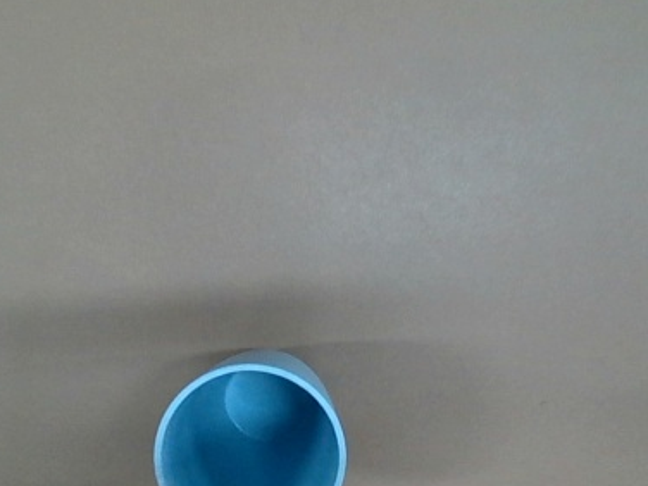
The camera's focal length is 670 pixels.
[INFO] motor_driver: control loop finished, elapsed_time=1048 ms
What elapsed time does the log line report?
The log line reports an elapsed time of 1048 ms.
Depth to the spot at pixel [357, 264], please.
35.8 cm.
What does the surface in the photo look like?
A plain grey-brown surface
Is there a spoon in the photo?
No
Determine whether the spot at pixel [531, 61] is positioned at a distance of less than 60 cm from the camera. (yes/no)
Yes.
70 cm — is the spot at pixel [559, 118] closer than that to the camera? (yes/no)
Yes.
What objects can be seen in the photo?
A blue cup
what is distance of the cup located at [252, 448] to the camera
34.7 cm.
